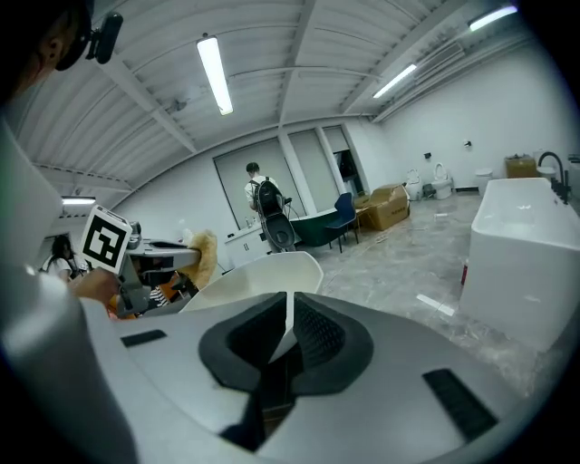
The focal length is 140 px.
From this vantage point, how far off is the spot at (369, 140) in m?
=> 3.15 m
Tell me the depth offset from the sponge at pixel (205, 253) to the spot at (206, 118). (in m)
=> 1.54 m
Which has the lower depth value, the spot at (307, 169) or the pan at pixel (263, 274)?
=> the pan at pixel (263, 274)
Quick one: depth of the spot at (399, 151) in m?
=> 3.01 m
